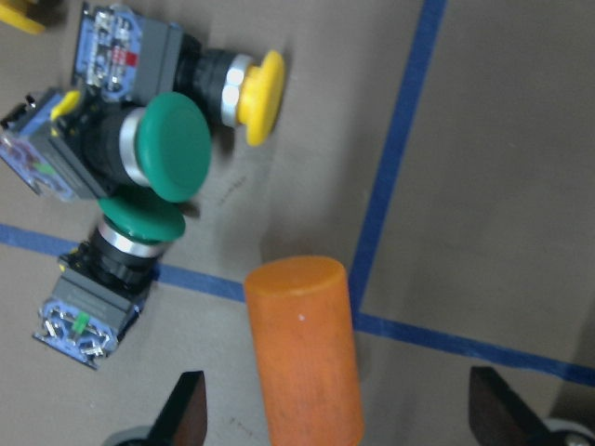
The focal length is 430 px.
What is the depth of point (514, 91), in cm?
19.6
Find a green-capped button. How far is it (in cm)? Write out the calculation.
Position in the image: (172, 137)
Edge pixels: (173, 92), (173, 201)
Span in the image = 201 − 92 = 109 px
True span ≈ 3.9 cm
Distance = focal length × true span ÷ span in the image = 430 × 3.9 ÷ 109 = 15.4 cm
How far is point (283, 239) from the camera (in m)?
0.21
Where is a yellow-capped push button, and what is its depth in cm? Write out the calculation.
Position in the image: (263, 84)
Edge pixels: (250, 144), (270, 51)
Span in the image = √((270 − 250)² + (144 − 51)²) = 95 px
True span ≈ 3.7 cm
Distance = focal length × true span ÷ span in the image = 430 × 3.7 ÷ 95 = 16.7 cm
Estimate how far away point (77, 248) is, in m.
0.20
